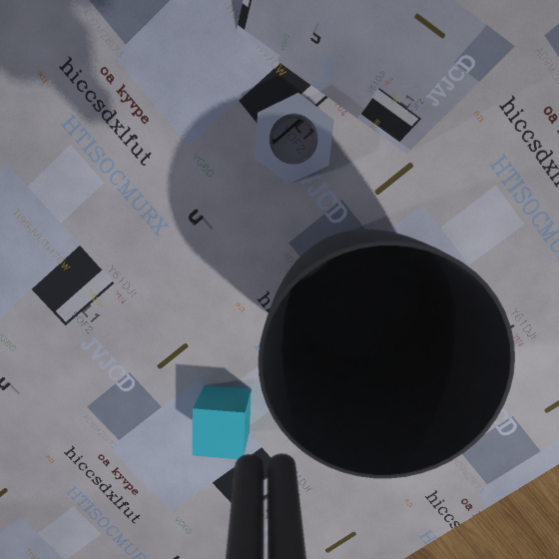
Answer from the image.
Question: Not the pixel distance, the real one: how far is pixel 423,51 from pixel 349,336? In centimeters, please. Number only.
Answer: 15.0

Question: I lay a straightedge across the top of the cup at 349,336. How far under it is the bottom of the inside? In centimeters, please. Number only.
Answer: 9.7

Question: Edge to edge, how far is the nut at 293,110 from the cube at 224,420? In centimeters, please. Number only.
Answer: 12.8

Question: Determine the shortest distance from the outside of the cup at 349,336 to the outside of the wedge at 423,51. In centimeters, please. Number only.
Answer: 4.7

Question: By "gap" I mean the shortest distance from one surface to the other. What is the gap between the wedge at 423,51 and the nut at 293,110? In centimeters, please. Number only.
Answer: 1.0

